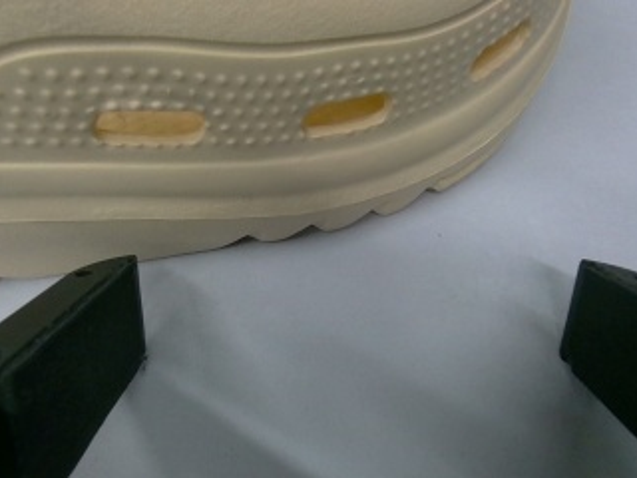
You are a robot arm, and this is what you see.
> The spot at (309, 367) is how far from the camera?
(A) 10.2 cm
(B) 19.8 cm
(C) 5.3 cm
(A)
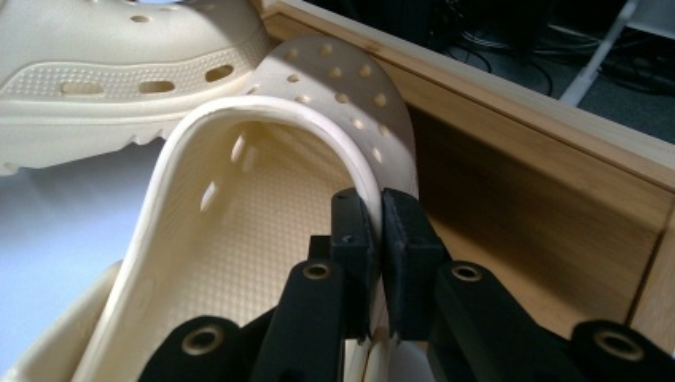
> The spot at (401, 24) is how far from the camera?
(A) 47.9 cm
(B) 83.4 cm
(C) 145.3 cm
(C)
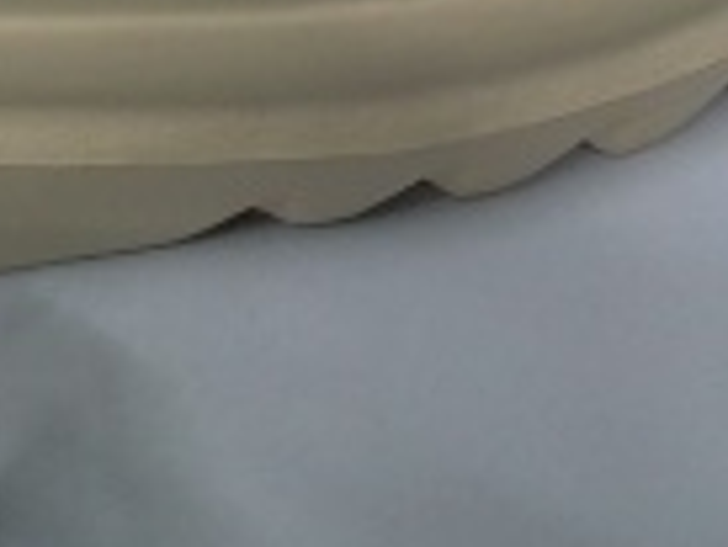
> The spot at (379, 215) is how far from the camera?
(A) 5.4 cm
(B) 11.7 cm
(B)
